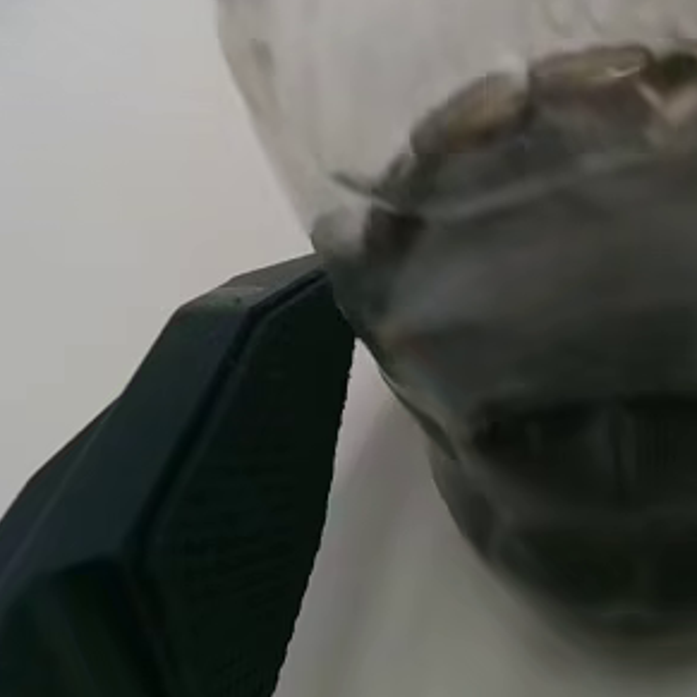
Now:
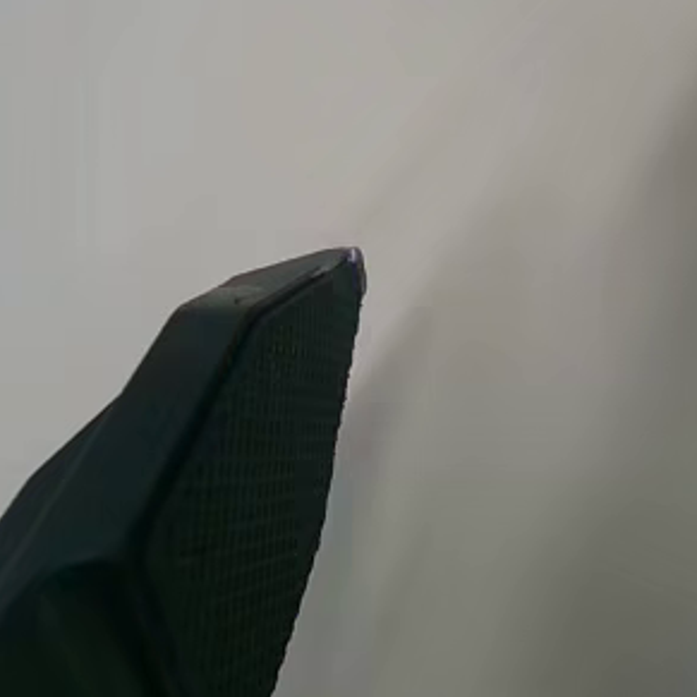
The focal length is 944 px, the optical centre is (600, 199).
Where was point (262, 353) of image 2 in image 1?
on the gripper
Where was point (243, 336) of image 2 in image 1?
on the gripper
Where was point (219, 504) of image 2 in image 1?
on the gripper
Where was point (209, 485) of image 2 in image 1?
on the gripper
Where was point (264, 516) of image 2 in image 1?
on the gripper
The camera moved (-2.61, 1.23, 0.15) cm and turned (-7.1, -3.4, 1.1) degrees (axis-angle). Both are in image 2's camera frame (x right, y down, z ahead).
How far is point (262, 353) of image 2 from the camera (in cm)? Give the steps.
Same point in image 1: it moves with the camera, so can't triangulate
Depth by eye ≈ 7.5 cm
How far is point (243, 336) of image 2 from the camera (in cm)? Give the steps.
Same point in image 1: it moves with the camera, so can't triangulate
Depth by eye ≈ 7.3 cm
